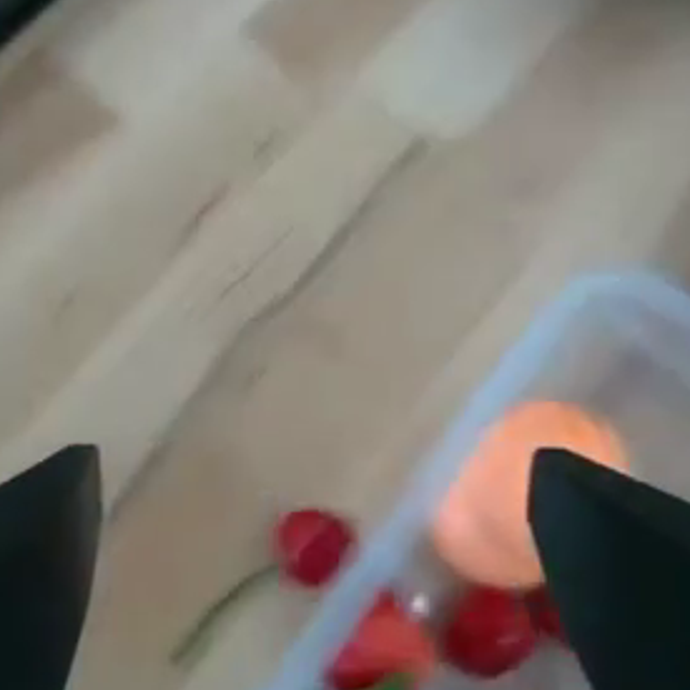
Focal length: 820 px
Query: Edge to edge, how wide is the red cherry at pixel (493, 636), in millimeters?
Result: 25 mm
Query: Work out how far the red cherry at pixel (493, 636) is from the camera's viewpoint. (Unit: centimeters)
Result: 25.4 cm
